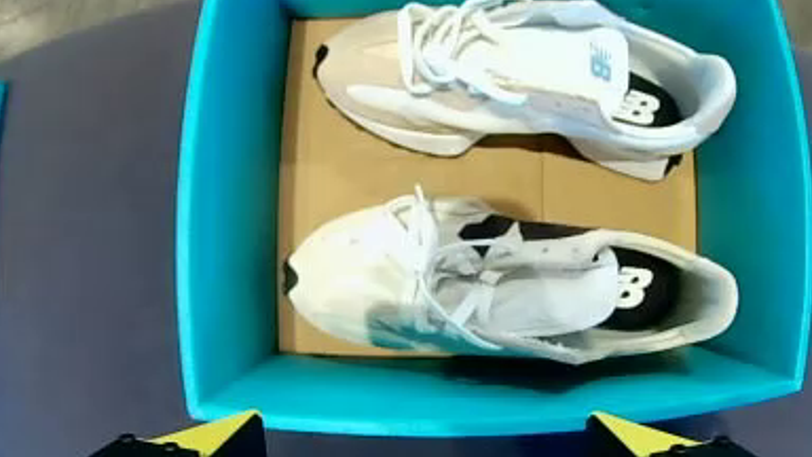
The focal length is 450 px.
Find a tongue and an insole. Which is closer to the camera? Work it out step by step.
Tongue: at (536, 303), depth ≈ 23.3 cm
Insole: at (648, 106), depth ≈ 29.2 cm
Comparison: 23.3 < 29.2
Answer: tongue
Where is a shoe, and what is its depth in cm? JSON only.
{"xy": [432, 77], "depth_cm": 24.3}
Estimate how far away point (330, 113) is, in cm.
33.2
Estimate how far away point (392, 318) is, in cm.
26.2
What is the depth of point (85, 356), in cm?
34.0
